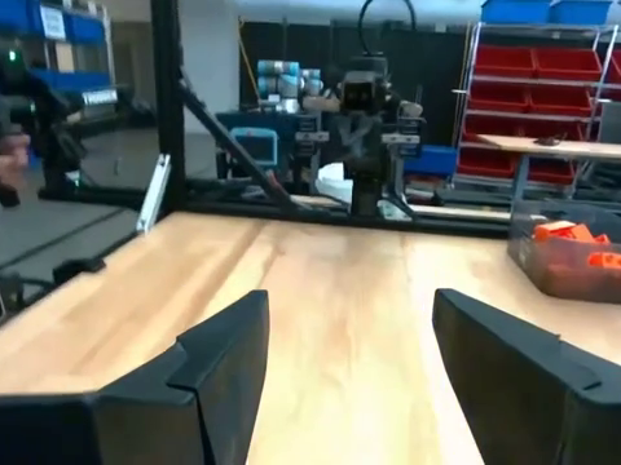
Q1. How far does the surface at x=215, y=432 lie from the point of view of this shot in cm?
A1. 6.5 cm

Q2. How far off is the surface at x=440, y=359 from whoever took this picture in cm?
A2. 40.1 cm

Q3. Distance of the surface at x=254, y=120 from the lens in cm?
A3. 256.4 cm

Q4. Please tell me the depth of the surface at x=585, y=94 as seen from the camera. In cm, please.
A4. 363.8 cm

Q5. How far does the surface at x=480, y=147 lie from the point of view of this shot in cm?
A5. 392.2 cm

Q6. Which of these two is further from the camera: the surface at x=243, y=406, the surface at x=581, y=273?
A6. The surface at x=581, y=273

